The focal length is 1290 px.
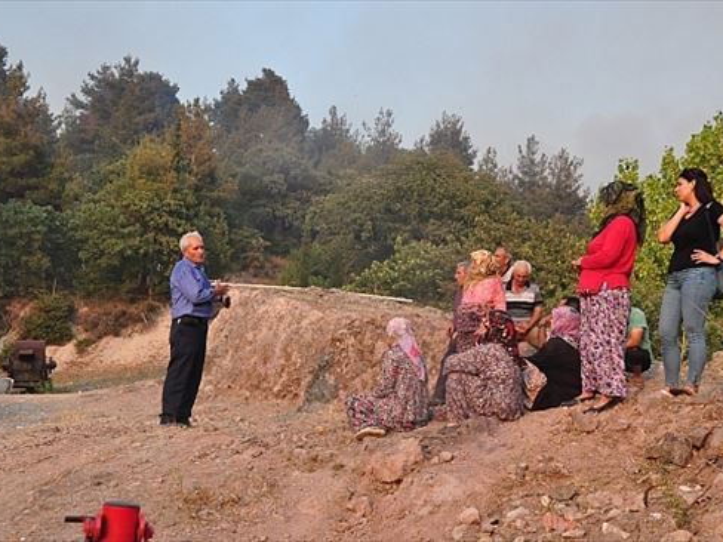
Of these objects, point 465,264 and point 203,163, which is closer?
point 465,264

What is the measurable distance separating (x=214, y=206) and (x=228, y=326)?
19.6 meters

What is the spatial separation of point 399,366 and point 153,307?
24.0 meters

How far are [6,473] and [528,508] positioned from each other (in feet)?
11.5

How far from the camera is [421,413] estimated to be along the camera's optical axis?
7.90 m

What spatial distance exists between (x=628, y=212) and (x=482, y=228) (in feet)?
60.7

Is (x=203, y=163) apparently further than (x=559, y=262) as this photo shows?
Yes

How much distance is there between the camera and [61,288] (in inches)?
1287

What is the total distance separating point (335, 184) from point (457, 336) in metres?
28.3

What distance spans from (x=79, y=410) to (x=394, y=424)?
7190mm

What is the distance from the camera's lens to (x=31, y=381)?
20361 mm

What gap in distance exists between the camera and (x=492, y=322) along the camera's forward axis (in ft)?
25.9

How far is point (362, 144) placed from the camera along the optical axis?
141 feet

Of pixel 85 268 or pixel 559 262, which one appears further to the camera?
pixel 85 268

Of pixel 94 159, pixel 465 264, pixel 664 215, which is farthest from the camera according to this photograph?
pixel 94 159

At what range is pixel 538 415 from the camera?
755 cm

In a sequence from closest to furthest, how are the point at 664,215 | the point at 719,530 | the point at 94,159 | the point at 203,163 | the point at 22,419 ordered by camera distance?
the point at 719,530 → the point at 22,419 → the point at 664,215 → the point at 203,163 → the point at 94,159

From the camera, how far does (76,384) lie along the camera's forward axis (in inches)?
1010

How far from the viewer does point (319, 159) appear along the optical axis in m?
42.8

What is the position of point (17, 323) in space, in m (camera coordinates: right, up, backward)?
(-8.41, -1.28, -31.45)

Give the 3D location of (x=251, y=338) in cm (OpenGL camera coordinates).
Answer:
(-123, -75, -1436)

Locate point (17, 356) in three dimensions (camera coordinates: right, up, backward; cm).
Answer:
(-550, -136, -2058)

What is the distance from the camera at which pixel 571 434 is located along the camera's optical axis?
7134mm
